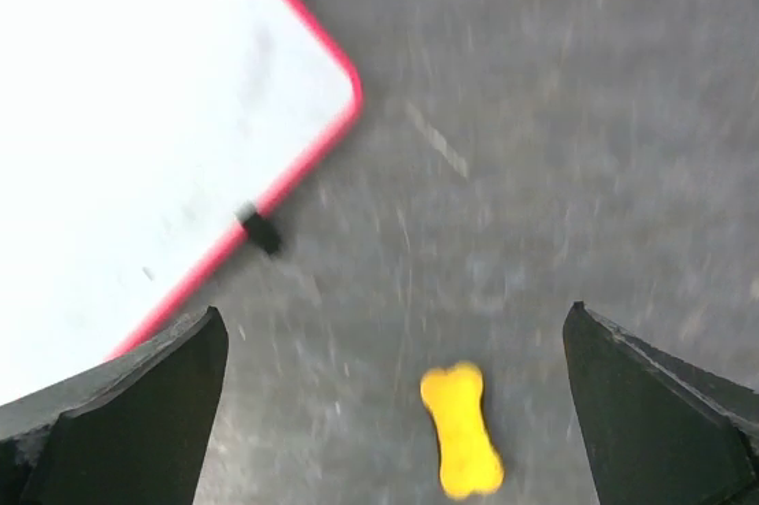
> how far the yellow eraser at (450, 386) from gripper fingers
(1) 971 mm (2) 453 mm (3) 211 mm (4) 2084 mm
3
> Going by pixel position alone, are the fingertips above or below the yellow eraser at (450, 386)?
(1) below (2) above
2
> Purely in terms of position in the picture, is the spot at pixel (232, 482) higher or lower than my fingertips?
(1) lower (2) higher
1
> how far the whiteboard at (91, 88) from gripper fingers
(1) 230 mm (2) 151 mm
1
